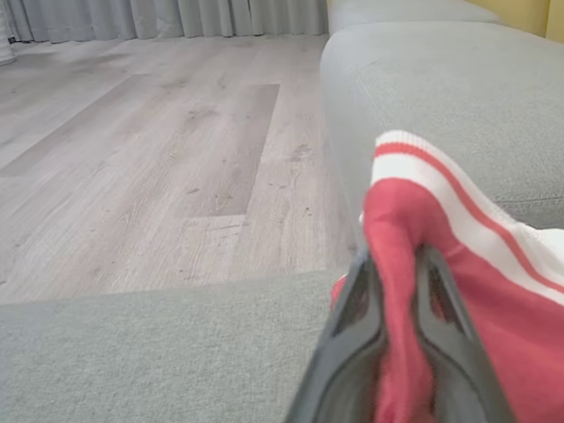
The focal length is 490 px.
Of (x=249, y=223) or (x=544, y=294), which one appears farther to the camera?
(x=249, y=223)

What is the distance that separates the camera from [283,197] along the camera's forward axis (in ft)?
4.059

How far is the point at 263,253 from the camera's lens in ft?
3.351

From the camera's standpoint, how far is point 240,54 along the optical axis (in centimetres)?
287.4

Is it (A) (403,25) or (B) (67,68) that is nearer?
(A) (403,25)

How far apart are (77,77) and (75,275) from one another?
181.6 centimetres

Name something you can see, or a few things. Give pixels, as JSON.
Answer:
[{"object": "red cloth", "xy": [398, 361]}]

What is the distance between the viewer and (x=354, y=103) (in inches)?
33.25

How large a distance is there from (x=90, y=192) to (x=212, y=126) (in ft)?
1.731

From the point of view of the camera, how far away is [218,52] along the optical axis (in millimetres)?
2955

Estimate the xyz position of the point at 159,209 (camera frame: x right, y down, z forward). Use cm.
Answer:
(-27.8, -0.3, 124.2)

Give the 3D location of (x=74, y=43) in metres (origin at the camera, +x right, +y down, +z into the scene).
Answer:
(-1.301, -1.079, 3.502)

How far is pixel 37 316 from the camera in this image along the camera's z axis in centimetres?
32.7

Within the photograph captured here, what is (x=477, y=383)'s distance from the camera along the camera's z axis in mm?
65

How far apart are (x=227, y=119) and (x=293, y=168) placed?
0.517m

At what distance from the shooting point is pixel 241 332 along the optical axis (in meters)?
0.270

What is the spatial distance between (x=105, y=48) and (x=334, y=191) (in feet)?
8.260
